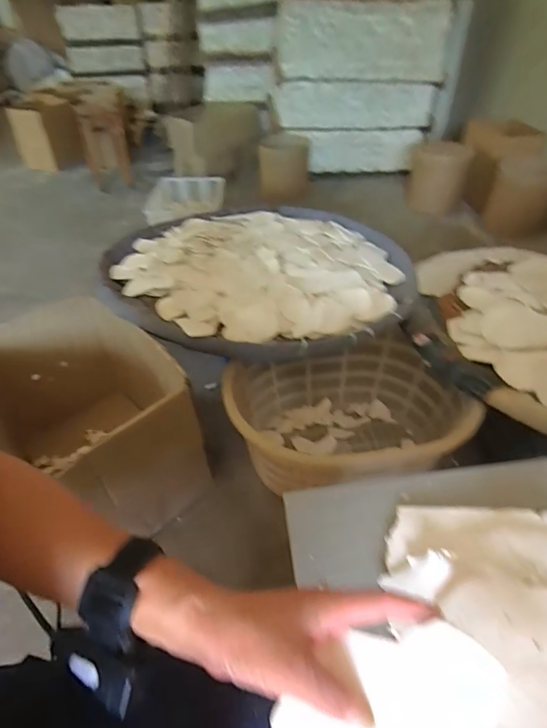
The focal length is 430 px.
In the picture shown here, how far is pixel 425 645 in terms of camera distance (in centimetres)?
26.8

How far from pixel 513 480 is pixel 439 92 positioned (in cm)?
233.7

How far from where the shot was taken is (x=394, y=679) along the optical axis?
259 mm

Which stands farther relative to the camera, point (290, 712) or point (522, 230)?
point (522, 230)

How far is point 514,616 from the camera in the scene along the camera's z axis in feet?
1.09

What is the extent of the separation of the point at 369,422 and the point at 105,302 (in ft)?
2.60

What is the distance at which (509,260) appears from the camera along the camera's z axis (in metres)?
1.35

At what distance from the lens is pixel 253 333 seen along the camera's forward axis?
40.72 inches

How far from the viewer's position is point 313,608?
0.26 meters

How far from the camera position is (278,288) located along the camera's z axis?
1.17m

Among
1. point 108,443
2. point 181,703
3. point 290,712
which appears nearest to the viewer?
point 290,712

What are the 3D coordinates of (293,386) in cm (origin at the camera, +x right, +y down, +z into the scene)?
(5.5, 6.7, 123.2)

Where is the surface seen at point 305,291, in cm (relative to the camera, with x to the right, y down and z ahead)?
(8.4, -19.3, 115.3)

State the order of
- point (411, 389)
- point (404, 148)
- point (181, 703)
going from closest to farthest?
point (181, 703), point (411, 389), point (404, 148)

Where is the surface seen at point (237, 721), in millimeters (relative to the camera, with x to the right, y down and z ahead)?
(-31, 295, 339)

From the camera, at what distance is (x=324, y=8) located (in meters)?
2.09

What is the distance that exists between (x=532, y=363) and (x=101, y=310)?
3.404 ft

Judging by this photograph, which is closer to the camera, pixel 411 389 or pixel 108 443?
pixel 108 443

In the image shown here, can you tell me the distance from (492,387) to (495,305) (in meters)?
0.28

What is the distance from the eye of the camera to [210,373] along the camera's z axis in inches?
53.30

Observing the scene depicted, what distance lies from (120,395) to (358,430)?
0.71 meters

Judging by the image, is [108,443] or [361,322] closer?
[108,443]

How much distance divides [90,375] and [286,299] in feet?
2.00
